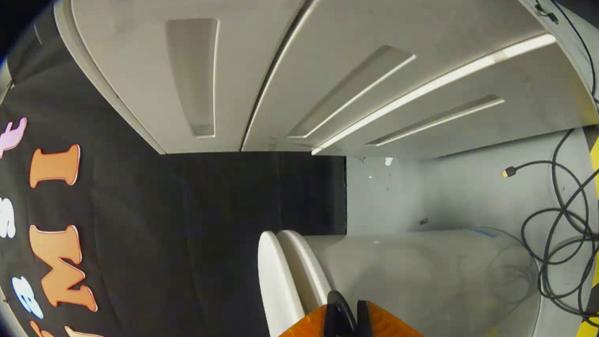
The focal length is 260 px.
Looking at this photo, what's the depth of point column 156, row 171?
0.725 metres.
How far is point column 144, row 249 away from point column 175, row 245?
0.110 metres.
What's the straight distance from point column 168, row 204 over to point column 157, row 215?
0.053 metres.
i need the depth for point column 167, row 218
0.735 metres.
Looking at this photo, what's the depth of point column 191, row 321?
0.728 metres.
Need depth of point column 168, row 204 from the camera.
0.739 metres.
